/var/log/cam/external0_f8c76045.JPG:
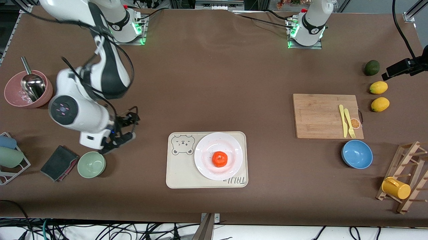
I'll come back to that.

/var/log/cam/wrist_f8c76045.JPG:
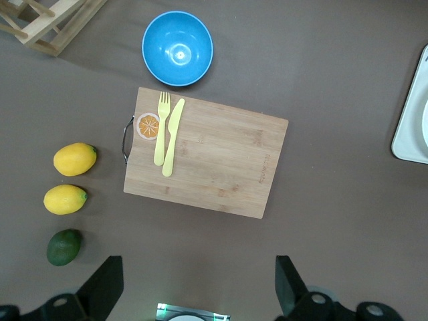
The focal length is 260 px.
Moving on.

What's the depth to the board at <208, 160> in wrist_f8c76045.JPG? Seen from the camera, the board at <208, 160> in wrist_f8c76045.JPG lies at a depth of 57.9 cm.
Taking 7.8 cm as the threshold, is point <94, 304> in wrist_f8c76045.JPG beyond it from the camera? yes
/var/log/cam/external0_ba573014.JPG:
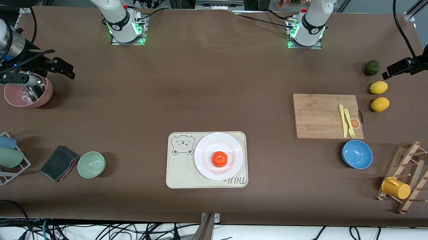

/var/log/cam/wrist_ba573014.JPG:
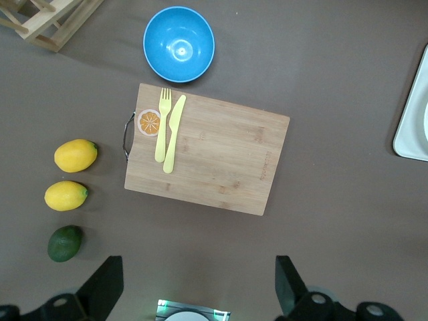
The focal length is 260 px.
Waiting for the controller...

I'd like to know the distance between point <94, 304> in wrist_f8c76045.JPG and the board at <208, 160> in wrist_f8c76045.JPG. The distance of point <94, 304> in wrist_f8c76045.JPG from the board at <208, 160> in wrist_f8c76045.JPG is about 46.9 cm.
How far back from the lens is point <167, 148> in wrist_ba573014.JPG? The camera is separated from point <167, 148> in wrist_ba573014.JPG by 56.5 cm.
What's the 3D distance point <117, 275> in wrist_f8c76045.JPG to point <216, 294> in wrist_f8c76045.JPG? Taking depth into account, point <117, 275> in wrist_f8c76045.JPG and point <216, 294> in wrist_f8c76045.JPG are 59.3 cm apart.
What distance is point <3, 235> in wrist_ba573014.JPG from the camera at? Point <3, 235> in wrist_ba573014.JPG sits 61.1 cm from the camera.
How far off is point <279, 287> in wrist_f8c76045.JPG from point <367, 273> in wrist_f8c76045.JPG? As the crow flies, point <367, 273> in wrist_f8c76045.JPG to point <279, 287> in wrist_f8c76045.JPG is 68.1 cm.
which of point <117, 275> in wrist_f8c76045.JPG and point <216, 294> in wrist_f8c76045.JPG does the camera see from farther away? Of the pair point <117, 275> in wrist_f8c76045.JPG and point <216, 294> in wrist_f8c76045.JPG, the one farther out is point <216, 294> in wrist_f8c76045.JPG.
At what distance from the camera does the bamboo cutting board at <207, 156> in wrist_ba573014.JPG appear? From the lens, the bamboo cutting board at <207, 156> in wrist_ba573014.JPG is about 57.7 cm away.
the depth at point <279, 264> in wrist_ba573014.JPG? The camera is separated from point <279, 264> in wrist_ba573014.JPG by 13.8 cm.
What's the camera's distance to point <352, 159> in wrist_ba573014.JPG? The camera depth at point <352, 159> in wrist_ba573014.JPG is 60.5 cm.
